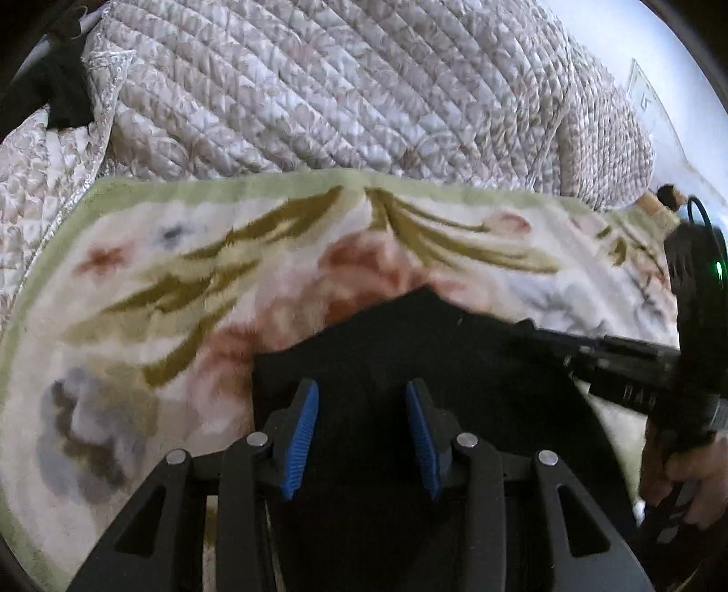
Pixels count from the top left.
**Question:** Now determine: the black pants at pixel 409,336 or the floral blanket at pixel 182,273, which is farther from the camera? Tell me briefly.
**Answer:** The floral blanket, it's more distant.

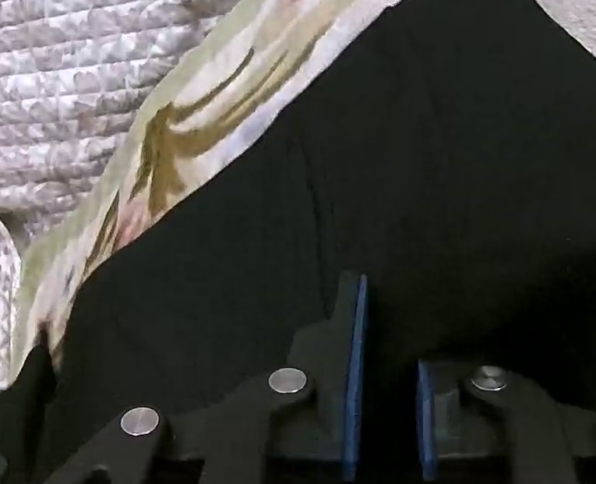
**Question:** Now determine: the black pants at pixel 463,141 or the surface at 6,107, which is farther from the camera? Tell me briefly.
**Answer:** The surface at 6,107, it's more distant.

